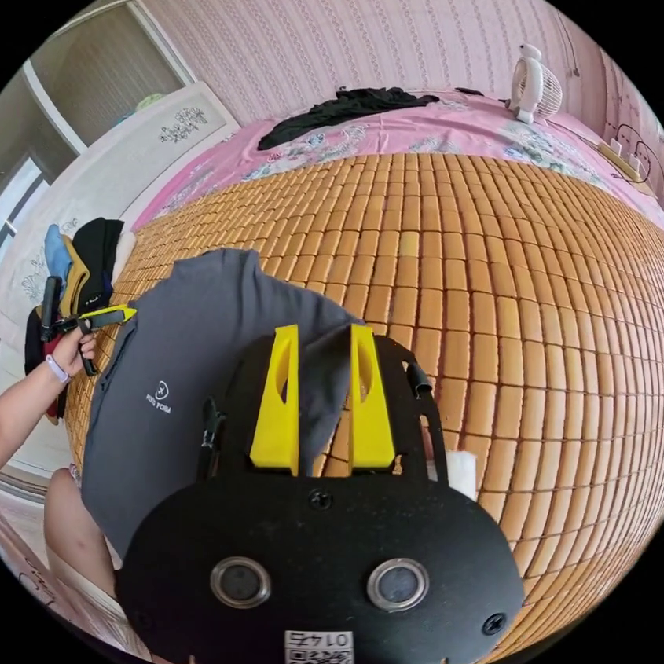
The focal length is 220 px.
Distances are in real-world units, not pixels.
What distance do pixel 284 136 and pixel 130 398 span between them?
85.4cm

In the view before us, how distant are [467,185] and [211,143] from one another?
1.649m

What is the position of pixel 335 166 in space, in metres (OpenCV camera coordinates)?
(0.012, -0.333, 0.367)

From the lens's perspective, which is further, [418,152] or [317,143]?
[317,143]

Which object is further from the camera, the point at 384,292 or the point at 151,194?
the point at 151,194

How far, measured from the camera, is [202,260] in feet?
1.107

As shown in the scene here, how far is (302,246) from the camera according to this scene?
28.5 centimetres

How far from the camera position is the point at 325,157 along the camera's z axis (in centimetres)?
41.3

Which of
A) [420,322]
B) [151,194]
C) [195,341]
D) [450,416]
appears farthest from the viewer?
[151,194]

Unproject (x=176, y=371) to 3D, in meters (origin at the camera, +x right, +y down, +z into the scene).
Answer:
(-0.210, 0.055, 0.250)

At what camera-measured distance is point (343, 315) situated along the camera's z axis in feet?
0.695

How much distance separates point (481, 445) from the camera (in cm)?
13.3

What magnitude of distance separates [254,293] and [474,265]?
0.256m

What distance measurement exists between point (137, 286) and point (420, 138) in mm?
776

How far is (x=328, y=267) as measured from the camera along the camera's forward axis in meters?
0.253

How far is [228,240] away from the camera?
35.9 centimetres

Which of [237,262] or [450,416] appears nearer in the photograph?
[450,416]

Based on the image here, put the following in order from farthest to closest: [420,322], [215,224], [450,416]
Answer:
[215,224]
[420,322]
[450,416]

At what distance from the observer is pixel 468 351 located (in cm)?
16.7

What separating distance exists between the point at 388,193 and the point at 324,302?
0.207m

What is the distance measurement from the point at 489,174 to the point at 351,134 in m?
0.393

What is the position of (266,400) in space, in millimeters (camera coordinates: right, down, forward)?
(-23, 25, 75)

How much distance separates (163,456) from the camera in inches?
7.80
